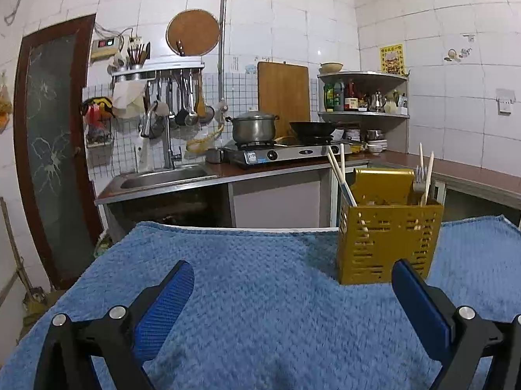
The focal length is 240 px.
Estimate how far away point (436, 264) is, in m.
0.377
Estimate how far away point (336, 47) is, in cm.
185.1
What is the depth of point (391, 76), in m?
1.585
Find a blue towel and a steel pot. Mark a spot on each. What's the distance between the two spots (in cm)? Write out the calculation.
Blue towel: at (275, 357), depth ≈ 22.2 cm
Steel pot: at (253, 126), depth ≈ 124.9 cm
Difference across the image ≈ 57.6 cm
Depth difference = 124.9 − 22.2 = 102.7 cm
Straight-line distance = √(difference across the image² + depth difference²) = √(57.6² + 102.7²) = 117.7 cm
